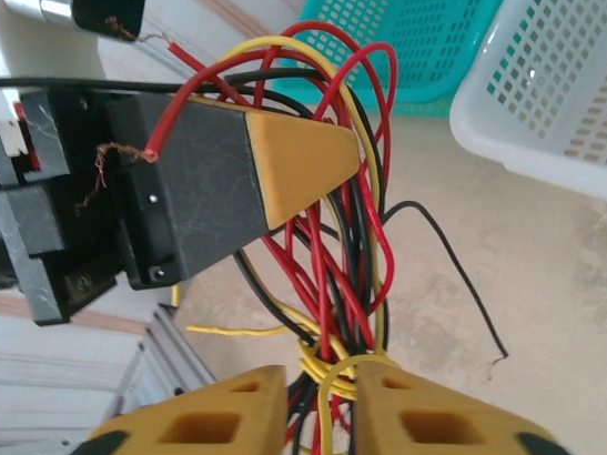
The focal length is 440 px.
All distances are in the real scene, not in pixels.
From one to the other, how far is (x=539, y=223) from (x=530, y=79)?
11.5 centimetres

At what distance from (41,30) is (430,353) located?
1.178 ft

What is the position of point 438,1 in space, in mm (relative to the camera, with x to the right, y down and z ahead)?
(159, -265, 502)

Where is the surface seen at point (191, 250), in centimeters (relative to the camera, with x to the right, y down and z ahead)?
(-3.5, 0.7, 14.0)

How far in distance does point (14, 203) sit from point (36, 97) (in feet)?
0.097

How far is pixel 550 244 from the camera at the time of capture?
0.340 metres

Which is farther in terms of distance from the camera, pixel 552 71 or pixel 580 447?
pixel 552 71

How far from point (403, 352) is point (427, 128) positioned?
0.769 ft

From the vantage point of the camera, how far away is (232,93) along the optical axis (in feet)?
0.474

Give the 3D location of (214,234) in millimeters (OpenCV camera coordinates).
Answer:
(-28, 2, 137)

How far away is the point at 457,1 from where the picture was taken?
1.573 feet

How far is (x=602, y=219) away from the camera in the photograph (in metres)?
0.320

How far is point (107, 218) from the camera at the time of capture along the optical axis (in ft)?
0.453

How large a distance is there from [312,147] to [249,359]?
0.463 meters

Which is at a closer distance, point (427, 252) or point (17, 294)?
point (427, 252)

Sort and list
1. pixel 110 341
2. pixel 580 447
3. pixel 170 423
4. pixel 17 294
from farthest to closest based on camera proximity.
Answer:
pixel 110 341 > pixel 17 294 > pixel 580 447 > pixel 170 423

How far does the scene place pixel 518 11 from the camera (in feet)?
1.017

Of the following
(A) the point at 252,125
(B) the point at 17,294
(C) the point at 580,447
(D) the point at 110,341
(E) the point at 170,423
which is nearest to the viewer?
(E) the point at 170,423

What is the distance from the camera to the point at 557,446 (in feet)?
0.196

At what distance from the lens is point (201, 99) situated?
0.136m

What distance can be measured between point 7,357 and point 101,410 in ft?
0.619

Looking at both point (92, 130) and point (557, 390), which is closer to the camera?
point (92, 130)

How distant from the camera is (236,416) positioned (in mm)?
72
